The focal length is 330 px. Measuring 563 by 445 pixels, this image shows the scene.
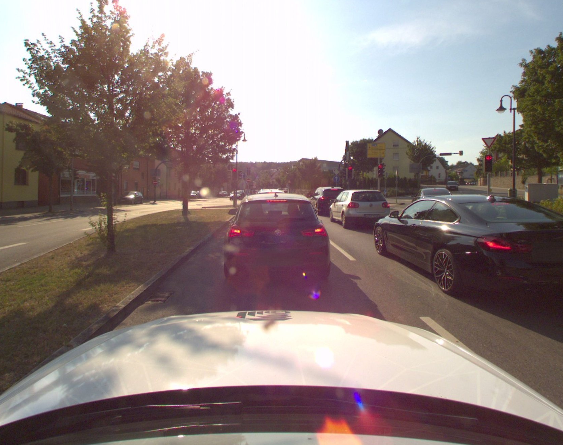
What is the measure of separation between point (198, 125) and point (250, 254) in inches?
561

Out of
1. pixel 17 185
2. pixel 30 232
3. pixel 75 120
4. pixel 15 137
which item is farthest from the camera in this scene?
pixel 17 185

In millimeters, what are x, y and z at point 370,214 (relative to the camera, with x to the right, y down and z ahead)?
(3192, -320, 12225)

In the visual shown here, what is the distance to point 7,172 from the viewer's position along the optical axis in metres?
23.1

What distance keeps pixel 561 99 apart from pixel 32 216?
88.3 ft

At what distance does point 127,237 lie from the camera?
955 cm

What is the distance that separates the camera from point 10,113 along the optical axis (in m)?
22.8

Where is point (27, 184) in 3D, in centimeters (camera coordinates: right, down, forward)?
(-2088, -303, 2538)

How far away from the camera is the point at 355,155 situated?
174 ft

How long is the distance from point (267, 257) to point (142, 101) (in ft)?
11.8

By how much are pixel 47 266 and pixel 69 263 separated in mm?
354

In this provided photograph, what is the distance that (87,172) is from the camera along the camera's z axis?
97.1 feet

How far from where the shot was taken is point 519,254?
4.25m

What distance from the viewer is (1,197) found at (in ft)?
74.5

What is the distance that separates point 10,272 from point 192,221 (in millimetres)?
8749

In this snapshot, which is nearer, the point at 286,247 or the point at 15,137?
the point at 286,247

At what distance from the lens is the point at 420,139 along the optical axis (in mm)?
58839

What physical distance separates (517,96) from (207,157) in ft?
48.3

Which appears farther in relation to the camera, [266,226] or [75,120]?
[75,120]

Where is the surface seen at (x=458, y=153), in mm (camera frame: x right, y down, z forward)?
(26742, -10601, 51193)

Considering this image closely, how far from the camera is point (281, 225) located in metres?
4.94

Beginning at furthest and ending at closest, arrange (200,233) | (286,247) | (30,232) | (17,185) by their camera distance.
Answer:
(17,185), (30,232), (200,233), (286,247)

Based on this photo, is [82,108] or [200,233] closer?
[82,108]
